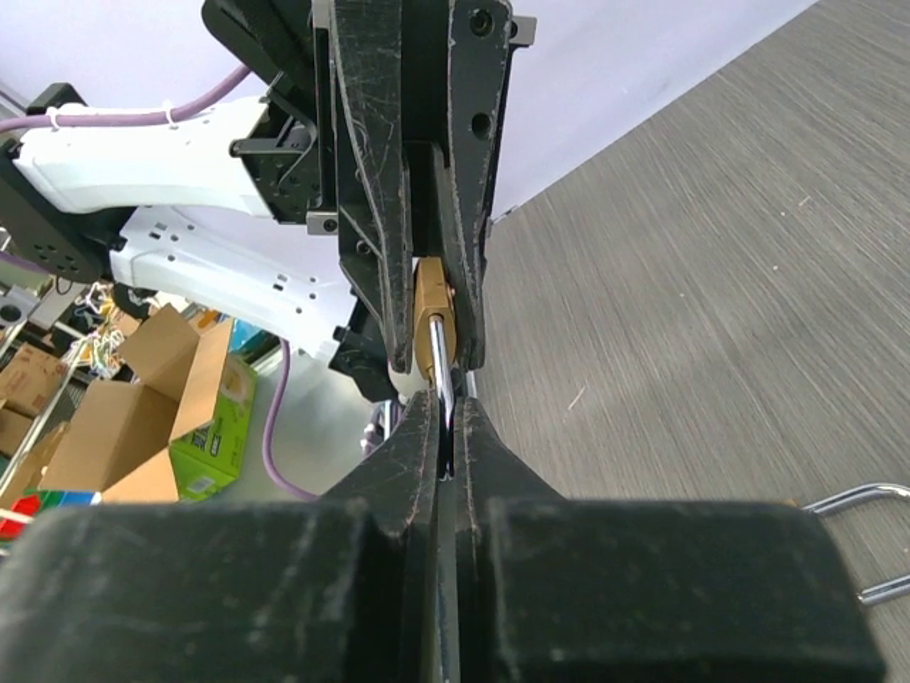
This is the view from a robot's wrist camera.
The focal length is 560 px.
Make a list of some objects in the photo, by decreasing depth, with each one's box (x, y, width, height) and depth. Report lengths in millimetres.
1. green box: [169, 356, 87, 145]; 746 mm
2. open cardboard box: [38, 306, 218, 196]; 712 mm
3. silver metal rod: [803, 482, 107, 35]; 312 mm

